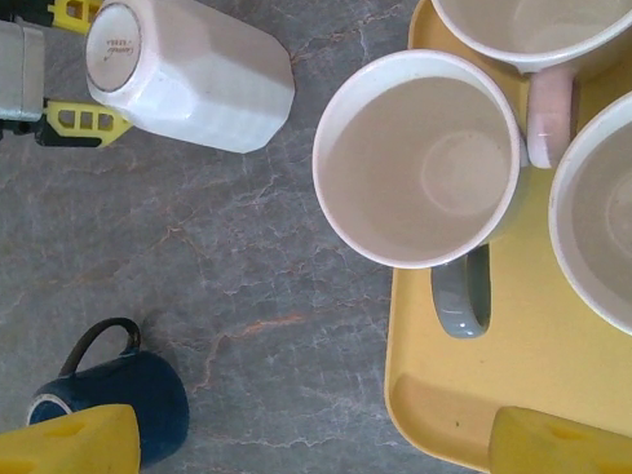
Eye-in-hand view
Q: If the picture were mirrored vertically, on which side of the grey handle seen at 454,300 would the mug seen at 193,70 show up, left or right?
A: left
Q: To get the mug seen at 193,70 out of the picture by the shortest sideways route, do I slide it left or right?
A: left
